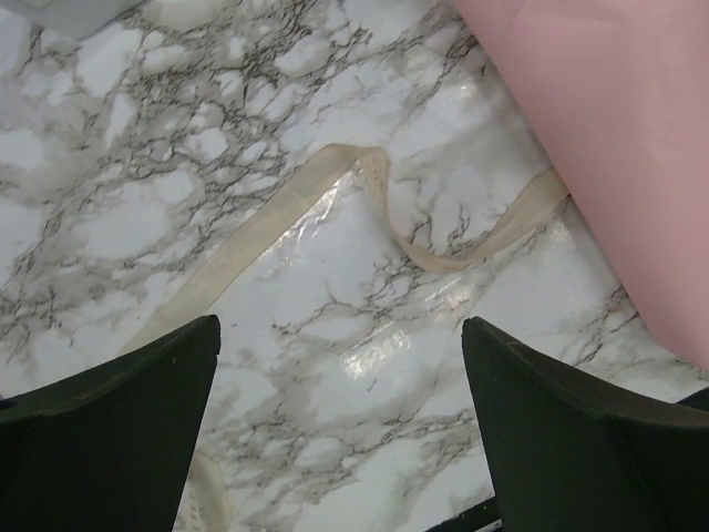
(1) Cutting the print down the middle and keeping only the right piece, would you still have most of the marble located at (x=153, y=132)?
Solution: no
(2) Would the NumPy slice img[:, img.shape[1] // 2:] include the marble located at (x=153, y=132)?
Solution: no
